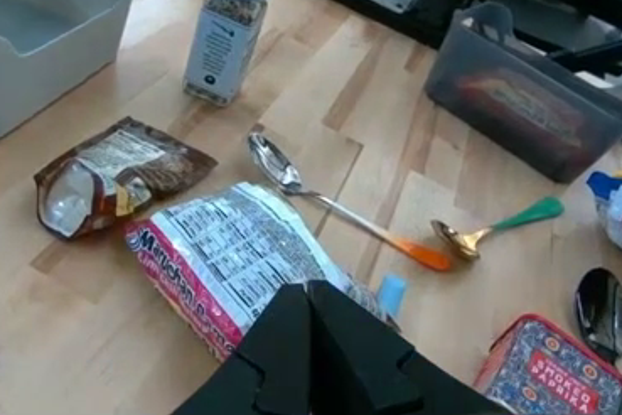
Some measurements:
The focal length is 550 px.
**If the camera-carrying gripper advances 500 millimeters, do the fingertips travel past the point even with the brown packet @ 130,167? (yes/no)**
Yes

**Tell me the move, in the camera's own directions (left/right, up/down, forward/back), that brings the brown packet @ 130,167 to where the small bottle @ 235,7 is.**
Right 65 millimeters, up 120 millimeters, forward 47 millimeters

